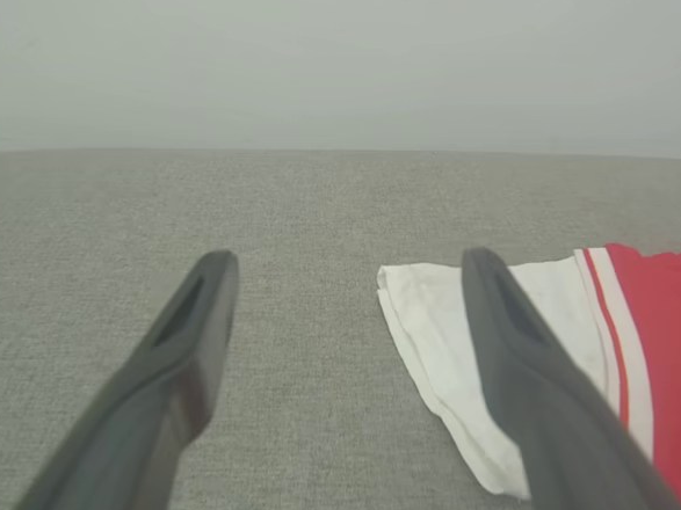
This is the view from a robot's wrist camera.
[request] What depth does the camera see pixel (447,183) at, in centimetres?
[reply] I'd estimate 41.9 cm.
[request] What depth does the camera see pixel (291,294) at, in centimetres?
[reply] I'd estimate 30.6 cm.
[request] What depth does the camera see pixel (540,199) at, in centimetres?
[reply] I'd estimate 40.0 cm.
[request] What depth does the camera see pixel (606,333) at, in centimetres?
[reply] I'd estimate 27.2 cm.
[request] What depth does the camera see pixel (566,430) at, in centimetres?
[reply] I'd estimate 6.9 cm.
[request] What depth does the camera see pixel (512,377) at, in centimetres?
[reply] I'd estimate 8.0 cm.
